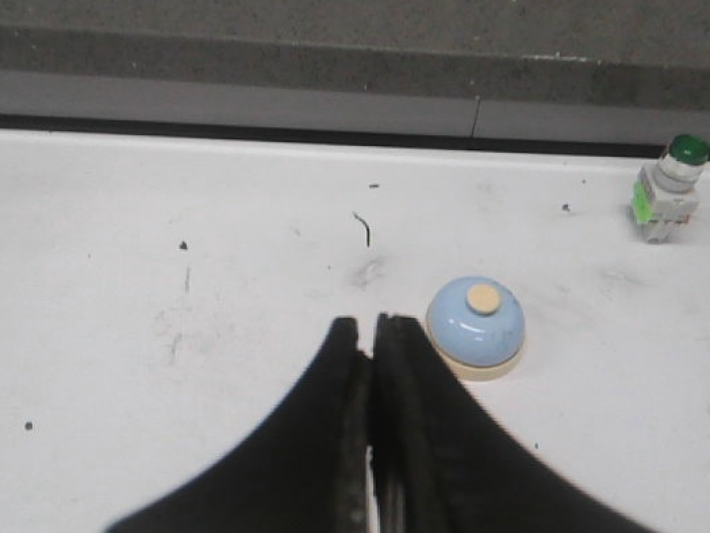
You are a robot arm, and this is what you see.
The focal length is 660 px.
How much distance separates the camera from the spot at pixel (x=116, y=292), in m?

about 0.432 m

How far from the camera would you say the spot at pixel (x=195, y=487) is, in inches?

about 2.6 in

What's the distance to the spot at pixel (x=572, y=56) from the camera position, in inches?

about 17.9 in

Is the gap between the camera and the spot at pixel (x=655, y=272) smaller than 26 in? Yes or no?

yes

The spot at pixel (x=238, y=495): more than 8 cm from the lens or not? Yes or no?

no

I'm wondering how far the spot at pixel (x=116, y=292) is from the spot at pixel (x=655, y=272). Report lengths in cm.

about 36.0 cm

